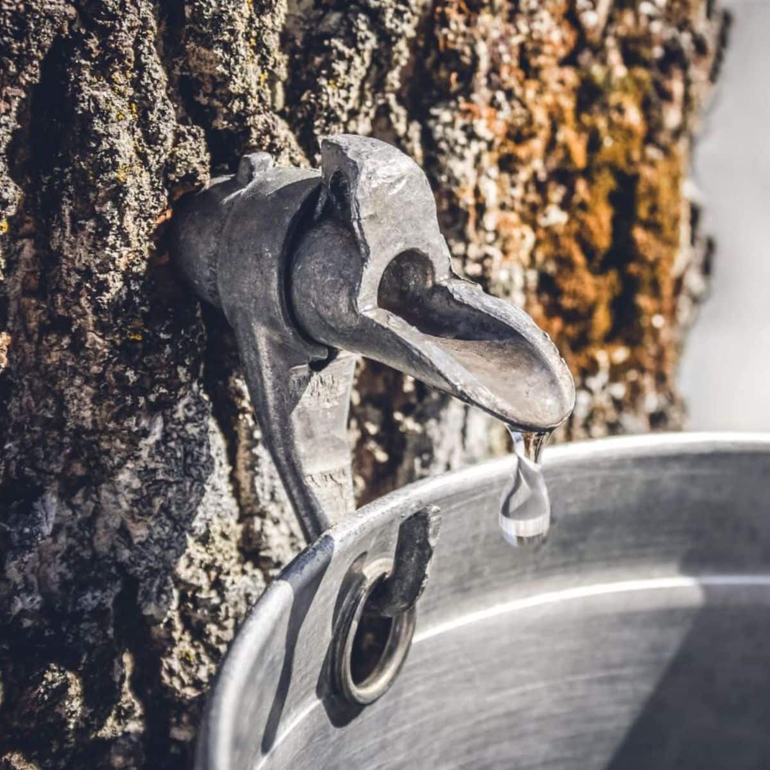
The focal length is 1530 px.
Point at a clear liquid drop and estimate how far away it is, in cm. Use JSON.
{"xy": [526, 493], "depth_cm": 22.8}
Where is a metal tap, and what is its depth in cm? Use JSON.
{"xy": [351, 304], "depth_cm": 21.2}
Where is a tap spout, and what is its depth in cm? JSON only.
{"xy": [417, 292], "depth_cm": 22.1}
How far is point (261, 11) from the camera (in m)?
0.244
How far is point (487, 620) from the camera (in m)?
0.265
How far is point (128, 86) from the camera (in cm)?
22.9
